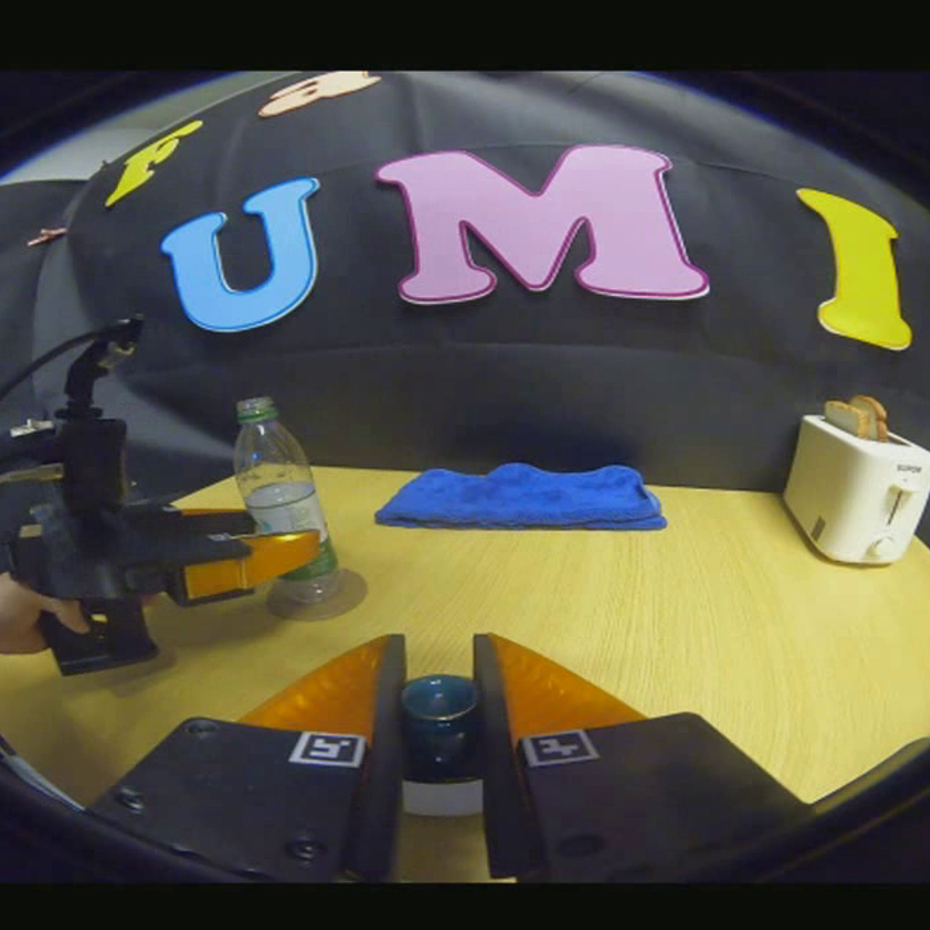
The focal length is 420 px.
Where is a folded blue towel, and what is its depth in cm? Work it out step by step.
Position in the image: (524, 498)
Opposite edges: (393, 496), (656, 496)
Size in pixels = 656 - 393 = 263 px
Actual size ≈ 34.8 cm
Depth = focal length · actual size / size in pixels = 420 · 34.8 / 263 = 55.6 cm
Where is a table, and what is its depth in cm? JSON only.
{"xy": [714, 637], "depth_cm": 27.7}
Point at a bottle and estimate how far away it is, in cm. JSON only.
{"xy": [283, 498], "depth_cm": 32.6}
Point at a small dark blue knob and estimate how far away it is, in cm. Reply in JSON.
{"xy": [438, 703], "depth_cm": 10.1}
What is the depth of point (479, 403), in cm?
59.2
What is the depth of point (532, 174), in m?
0.37
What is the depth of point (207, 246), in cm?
54.1
